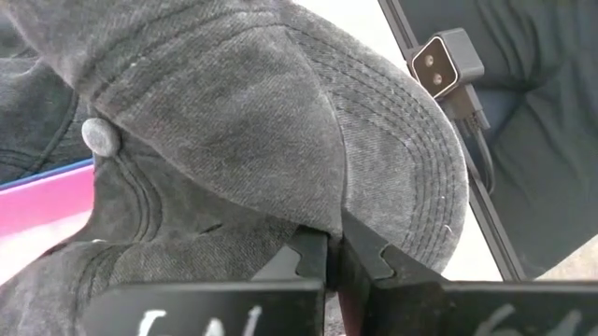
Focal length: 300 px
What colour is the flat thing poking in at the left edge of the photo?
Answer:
It is mostly bright pink, with a blue edge along the top.
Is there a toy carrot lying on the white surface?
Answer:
No, there is no toy carrot in view.
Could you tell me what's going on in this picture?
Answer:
A dark grey fabric cap with a stitched brim lies on a white surface, with black gripper fingers reaching in from the bottom of the view. A pink and blue item shows at the left. At the upper right there is a small grey device on a dark bar, with dark fabric beyond it.
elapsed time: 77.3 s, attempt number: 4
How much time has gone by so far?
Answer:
77.3 seconds
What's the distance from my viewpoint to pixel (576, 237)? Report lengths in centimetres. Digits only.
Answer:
53.4
